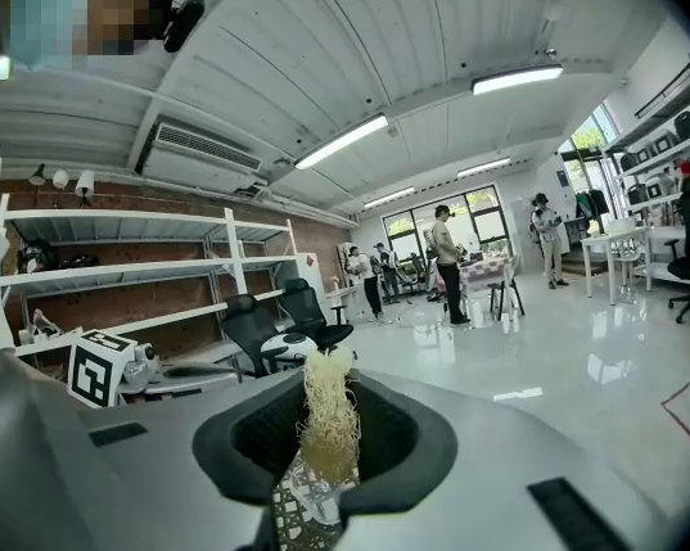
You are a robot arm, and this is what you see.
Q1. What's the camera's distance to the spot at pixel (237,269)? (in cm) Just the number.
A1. 178.8

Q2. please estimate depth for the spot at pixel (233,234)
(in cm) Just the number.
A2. 179.8

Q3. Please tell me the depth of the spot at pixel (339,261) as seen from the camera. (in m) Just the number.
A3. 5.060

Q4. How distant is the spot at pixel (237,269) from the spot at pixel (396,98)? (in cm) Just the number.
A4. 264.2

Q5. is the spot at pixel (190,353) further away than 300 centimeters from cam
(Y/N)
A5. N.

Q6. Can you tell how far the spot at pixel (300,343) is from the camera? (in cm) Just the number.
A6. 128.7

